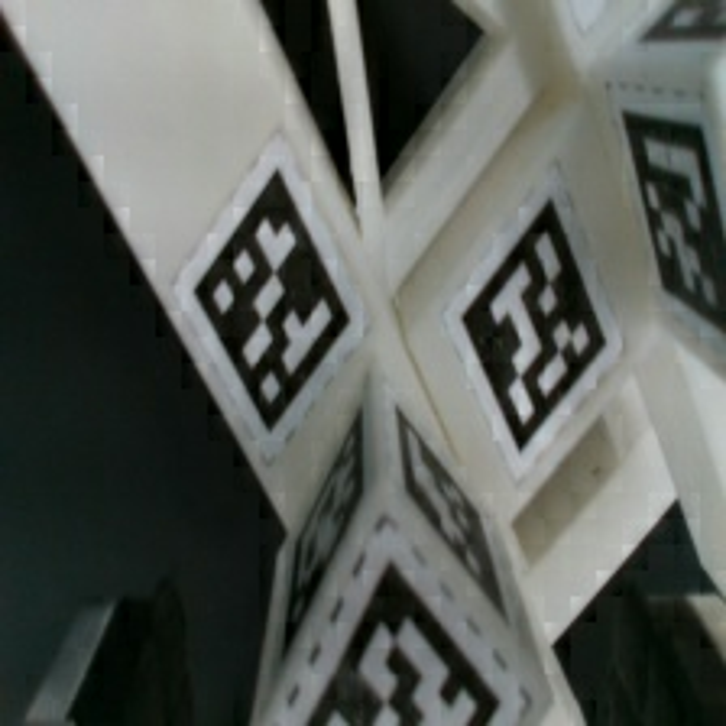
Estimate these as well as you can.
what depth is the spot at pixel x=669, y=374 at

4.2 inches

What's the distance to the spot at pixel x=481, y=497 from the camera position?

4.0 inches

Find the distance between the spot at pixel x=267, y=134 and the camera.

3.5 inches

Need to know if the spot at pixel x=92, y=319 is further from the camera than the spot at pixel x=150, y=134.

yes

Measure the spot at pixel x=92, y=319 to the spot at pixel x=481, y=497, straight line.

6.0 inches

